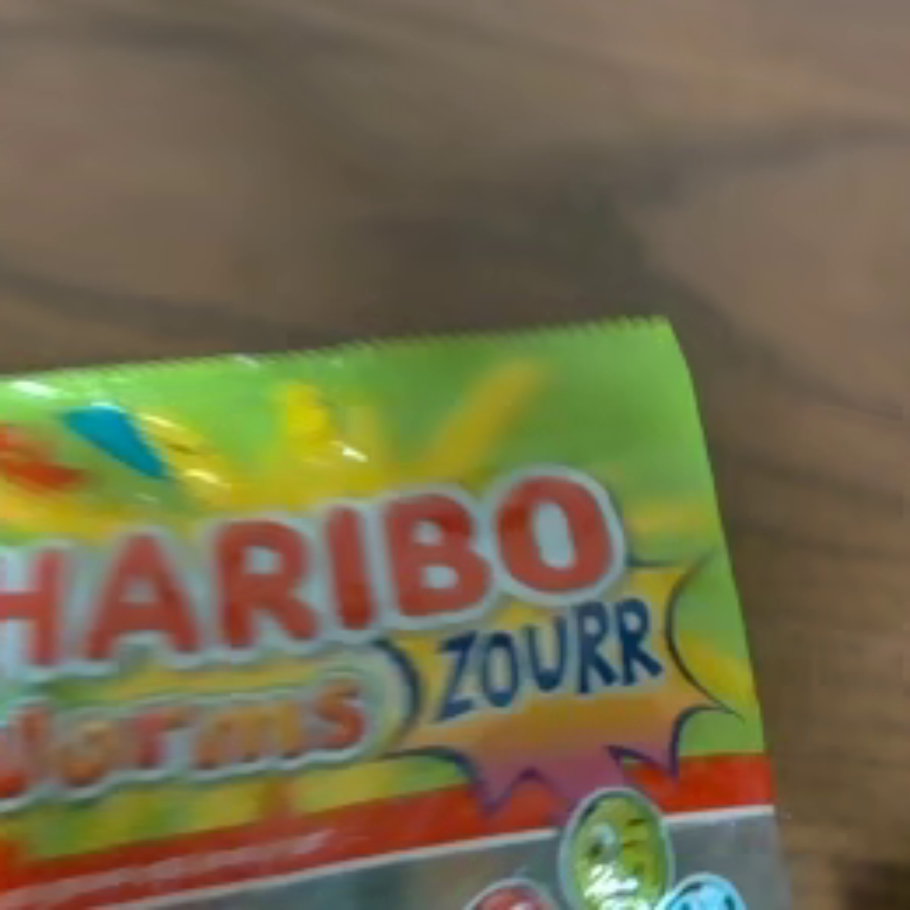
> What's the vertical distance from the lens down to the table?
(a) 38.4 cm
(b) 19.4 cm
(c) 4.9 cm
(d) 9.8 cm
(b)
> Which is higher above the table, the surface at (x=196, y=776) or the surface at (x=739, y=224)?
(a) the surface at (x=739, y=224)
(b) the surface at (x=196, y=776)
(b)
